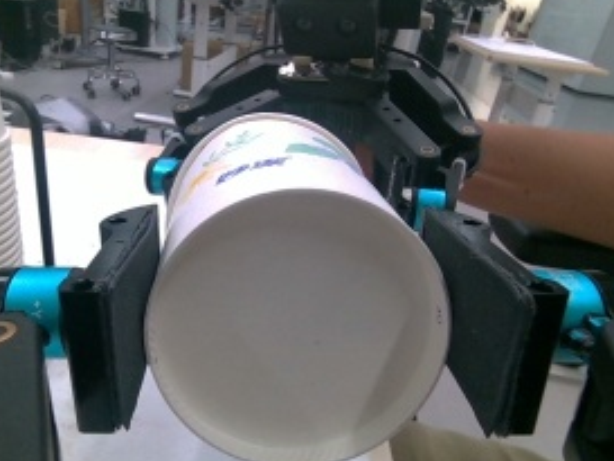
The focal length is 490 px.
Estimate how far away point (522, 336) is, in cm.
7.3
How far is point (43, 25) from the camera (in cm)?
368.4
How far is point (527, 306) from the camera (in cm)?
7.2
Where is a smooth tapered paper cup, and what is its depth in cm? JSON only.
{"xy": [300, 311], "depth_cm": 8.6}
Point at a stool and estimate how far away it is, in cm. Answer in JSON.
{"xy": [113, 34], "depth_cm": 388.1}
